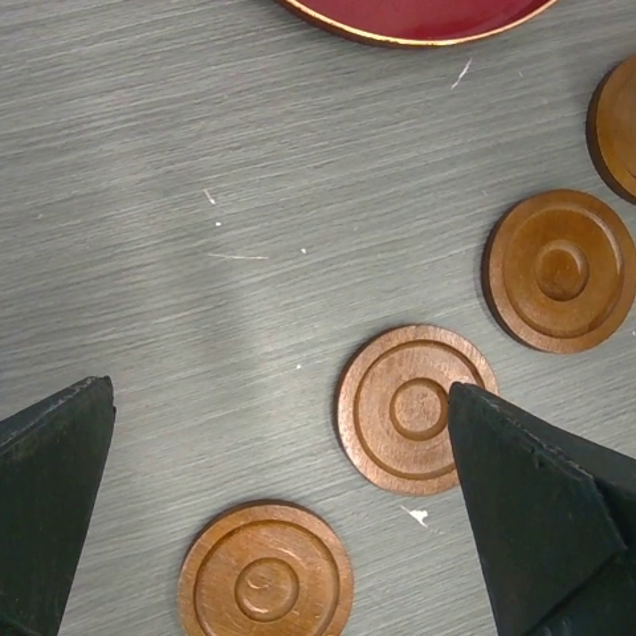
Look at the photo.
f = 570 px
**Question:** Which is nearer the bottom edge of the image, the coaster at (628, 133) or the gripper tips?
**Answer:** The gripper tips are closer to the bottom edge than the coaster at (628, 133).

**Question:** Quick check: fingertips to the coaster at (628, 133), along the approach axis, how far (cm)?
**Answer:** Around 26 cm to go.

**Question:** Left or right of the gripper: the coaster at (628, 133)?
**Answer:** The coaster at (628, 133)? right.

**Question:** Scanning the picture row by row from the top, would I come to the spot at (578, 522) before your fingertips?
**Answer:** No.

